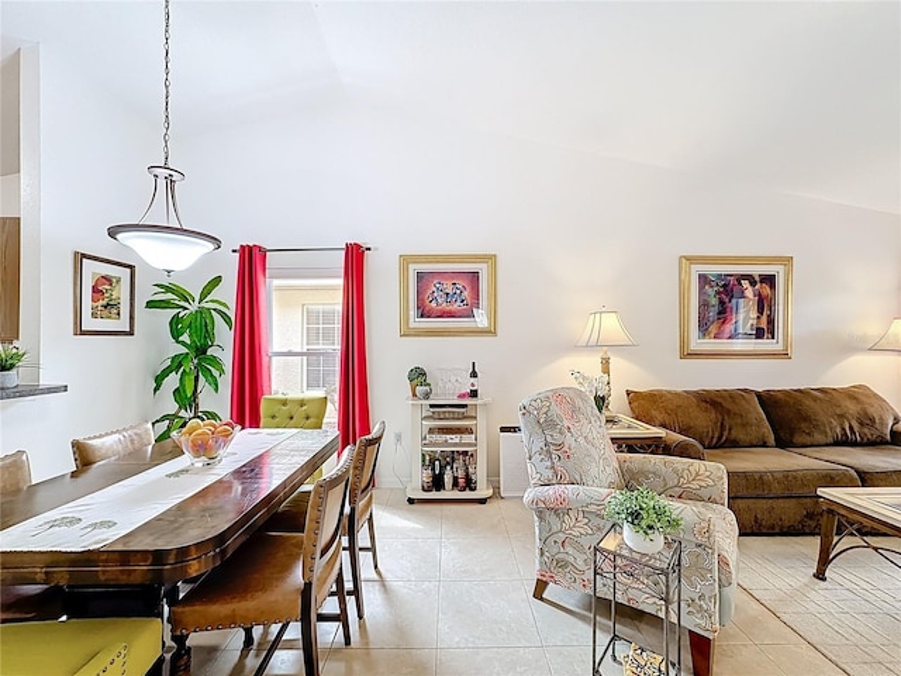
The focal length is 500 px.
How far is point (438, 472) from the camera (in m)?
4.10
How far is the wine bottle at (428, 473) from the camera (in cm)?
406.2
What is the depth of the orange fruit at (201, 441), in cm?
223.4
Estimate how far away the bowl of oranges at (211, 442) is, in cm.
226.0
